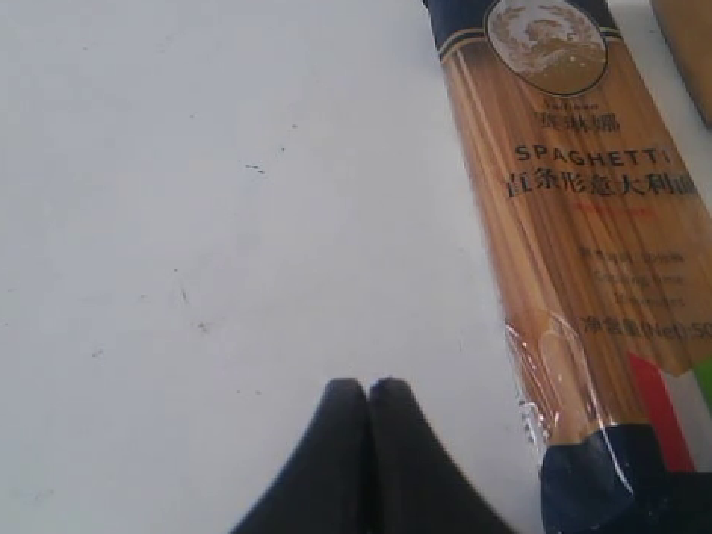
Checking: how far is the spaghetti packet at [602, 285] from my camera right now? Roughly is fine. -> 8 in.
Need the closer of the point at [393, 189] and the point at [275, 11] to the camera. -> The point at [393, 189].
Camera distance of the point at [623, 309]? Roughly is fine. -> 8 in.
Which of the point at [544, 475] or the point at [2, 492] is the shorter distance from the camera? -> The point at [544, 475].
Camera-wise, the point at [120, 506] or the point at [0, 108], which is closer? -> The point at [120, 506].
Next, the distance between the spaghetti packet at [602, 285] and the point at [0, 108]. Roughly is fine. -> 11 in.
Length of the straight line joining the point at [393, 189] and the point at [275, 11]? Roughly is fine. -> 6 in.
